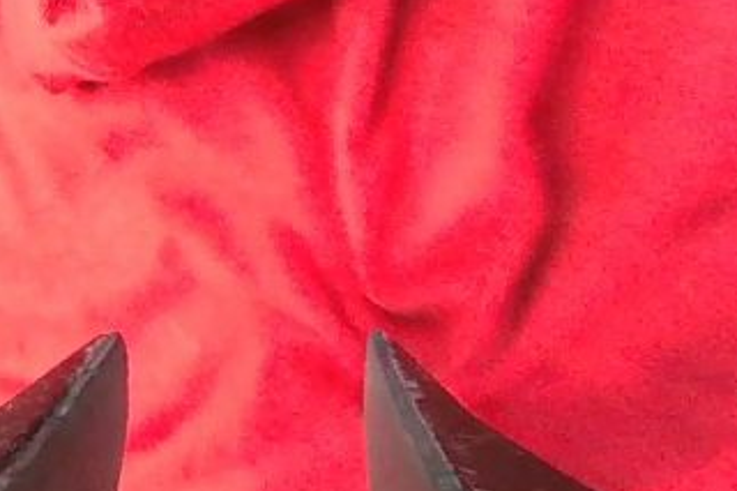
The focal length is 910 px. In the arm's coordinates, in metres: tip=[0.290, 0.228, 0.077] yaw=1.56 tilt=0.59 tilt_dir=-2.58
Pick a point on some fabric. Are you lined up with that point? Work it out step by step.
Fabric: pixel (535, 40)
Where the gripper would land: (339, 237)
Error right in the picture ≈ 0.037 m
Error up in the picture ≈ 0.044 m
Picture right, in the arm's axes = (cos(yaw), sin(yaw)) = (cos(1.56), sin(1.56)) = (0.011, 1.000)
Picture up, in the arm's axes = (-sin(yaw), cos(yaw)) = (-1.000, 0.011)
Move = error right × picture right + error up × picture up = 0.037 × (0.011, 1.000) + 0.044 × (-1.000, 0.011) = (-0.044, 0.037) m
Goal = tip + move = (0.290, 0.228) + (-0.044, 0.037) = (0.246, 0.265) m
Distance to move = √((-0.044)² + 0.037²) = 0.057 m
Lined up (within 0.02 m)? 0.057 ≥ 0.02, so no
